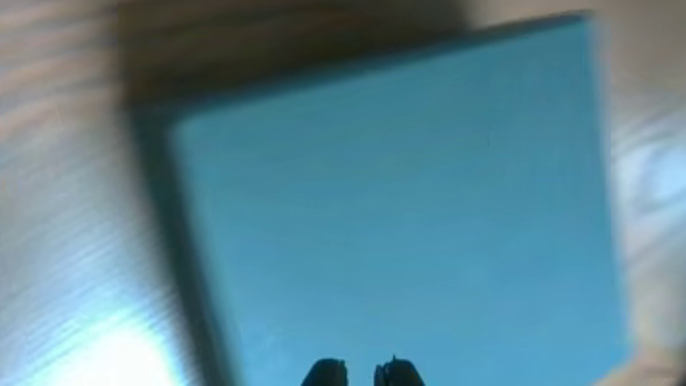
(1) Camera-to-spot at pixel (182, 24) range in centimetres? Roughly is fine. Reply in plain English.
Solution: It's roughly 28 cm from the lens.
(2) Is it the spot at pixel (216, 109) or the spot at pixel (459, 294) that's closer to the camera? Reply in plain English.
Solution: The spot at pixel (216, 109) is nearer the lens.
(3) Work out how far the spot at pixel (453, 238) is from the camera's viewpoint. Answer in centimetres. Roughly is fine. Reply in plain English.
Solution: That's 26 cm.
(4) what is distance of the spot at pixel (561, 51) to the camera
Answer in centimetres. Roughly is fine. Reply in plain English.
Solution: Maybe 28 cm.
(5) What distance is the spot at pixel (428, 166) from the camera at in centimetres? Roughly is fine. Reply in plain English.
Solution: Approximately 25 cm.
